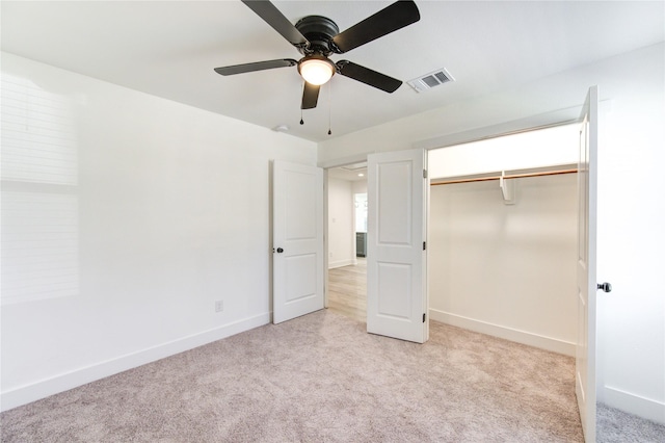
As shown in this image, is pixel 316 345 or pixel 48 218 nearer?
pixel 48 218

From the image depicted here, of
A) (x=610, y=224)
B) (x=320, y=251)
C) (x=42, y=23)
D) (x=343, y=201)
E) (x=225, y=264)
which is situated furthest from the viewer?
(x=343, y=201)

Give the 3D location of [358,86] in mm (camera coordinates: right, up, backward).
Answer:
(226, 1145, -2414)

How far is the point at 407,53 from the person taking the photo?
195 cm

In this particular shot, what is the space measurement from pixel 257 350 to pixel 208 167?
1928mm

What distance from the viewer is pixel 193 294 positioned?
113 inches

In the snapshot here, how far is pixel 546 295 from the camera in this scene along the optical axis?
279 centimetres

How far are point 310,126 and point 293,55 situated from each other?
4.71 ft

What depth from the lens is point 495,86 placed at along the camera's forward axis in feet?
7.93

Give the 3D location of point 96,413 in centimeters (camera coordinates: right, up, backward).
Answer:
(-158, -128, -189)

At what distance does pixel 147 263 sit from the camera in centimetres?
258

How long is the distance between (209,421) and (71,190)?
2009 millimetres

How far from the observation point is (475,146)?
318 centimetres

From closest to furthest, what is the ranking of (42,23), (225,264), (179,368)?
(42,23) → (179,368) → (225,264)

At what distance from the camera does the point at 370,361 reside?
2.56 metres

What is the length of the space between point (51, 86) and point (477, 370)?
403 centimetres

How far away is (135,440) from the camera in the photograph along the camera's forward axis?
1.66m

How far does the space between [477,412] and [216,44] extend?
9.72ft

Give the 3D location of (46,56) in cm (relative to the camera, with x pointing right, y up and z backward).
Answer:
(-203, 117, -201)

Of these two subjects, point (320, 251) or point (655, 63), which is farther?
point (320, 251)

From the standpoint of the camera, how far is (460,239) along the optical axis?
11.0 ft

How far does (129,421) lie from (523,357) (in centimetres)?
315
